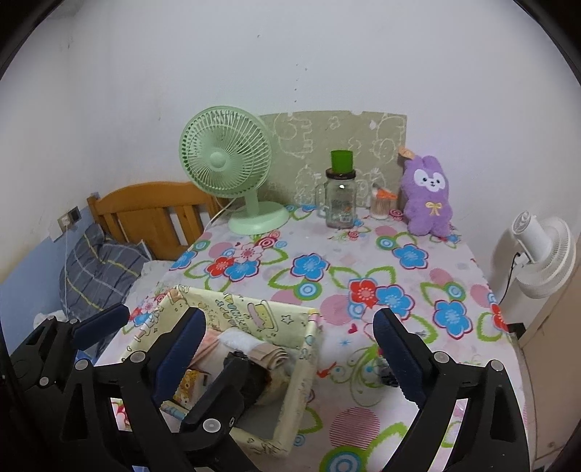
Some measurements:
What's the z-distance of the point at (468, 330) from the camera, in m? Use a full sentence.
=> The range from the camera to the point at (468, 330) is 0.255m.
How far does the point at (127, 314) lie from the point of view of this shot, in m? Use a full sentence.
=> The camera is separated from the point at (127, 314) by 0.136m.
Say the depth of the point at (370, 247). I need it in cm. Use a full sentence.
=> In this image, the depth of the point at (370, 247) is roughly 47.0cm.
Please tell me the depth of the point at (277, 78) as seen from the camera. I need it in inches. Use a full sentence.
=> The range from the camera to the point at (277, 78) is 18.9in.
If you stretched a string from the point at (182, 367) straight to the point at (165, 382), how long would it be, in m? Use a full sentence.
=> Taking depth into account, the point at (182, 367) and the point at (165, 382) are 0.016m apart.
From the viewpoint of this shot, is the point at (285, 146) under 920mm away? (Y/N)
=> Y
